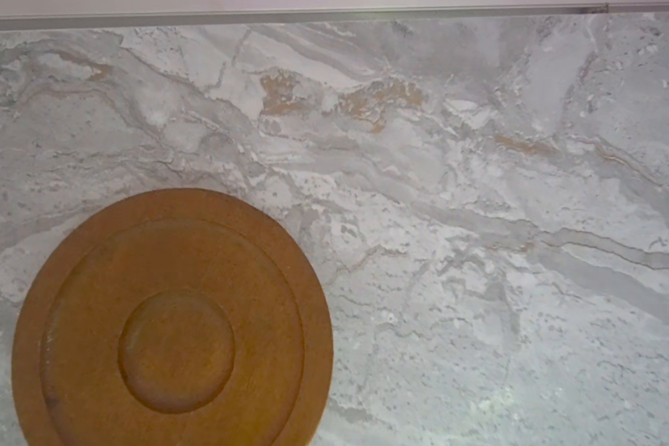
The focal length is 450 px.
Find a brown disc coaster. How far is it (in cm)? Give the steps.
Position in the image: (171, 352)
Endpoints: (20, 422), (323, 295)
Apparent span = √((323 − 20)² + (422 − 295)²) = 329 px
True span ≈ 10.9 cm
Depth = focal length × true span ÷ apparent span = 450 × 10.9 ÷ 329 = 14.9 cm
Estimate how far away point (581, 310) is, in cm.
18.6
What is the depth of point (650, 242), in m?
0.195
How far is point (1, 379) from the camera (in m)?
0.160
